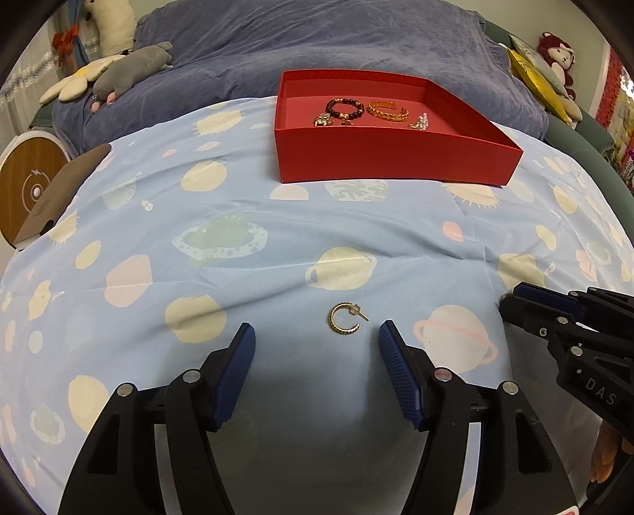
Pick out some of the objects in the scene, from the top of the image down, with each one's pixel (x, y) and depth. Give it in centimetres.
1. gold bracelet: [371, 110], 27.9 cm
2. black bead bracelet: [346, 119], 26.7 cm
3. gold ring: [324, 119], 24.2 cm
4. silver earring: [422, 124], 24.3 cm
5. red box: [443, 138], 15.9 cm
6. gold ring: [354, 309], 13.1 cm

